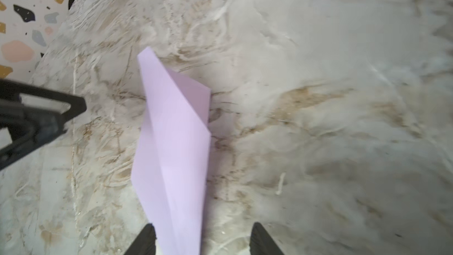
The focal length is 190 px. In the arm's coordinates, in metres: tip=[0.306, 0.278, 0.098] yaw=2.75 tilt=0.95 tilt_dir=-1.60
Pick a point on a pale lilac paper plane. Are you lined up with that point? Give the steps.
Pale lilac paper plane: pixel (169, 170)
Going straight down, the gripper lands at: (243, 223)
Gap right in the picture ~ -0.050 m
Gap up in the picture ~ 0.040 m
Picture right, in the arm's axes = (cos(yaw), sin(yaw)) = (cos(2.75), sin(2.75)) = (-0.924, 0.382)
Picture up, in the arm's axes = (-sin(yaw), cos(yaw)) = (-0.382, -0.924)
Move = gap right * picture right + gap up * picture up = -0.050 * (-0.924, 0.382) + 0.040 * (-0.382, -0.924) = (0.031, -0.056) m
Goal = tip + move = (0.306, 0.278) + (0.031, -0.056) = (0.337, 0.222) m
Length of the move = sqrt(0.031**2 + (-0.056)**2) = 0.064 m
Lined up (within 0.02 m)? 0.064 >= 0.02, so no
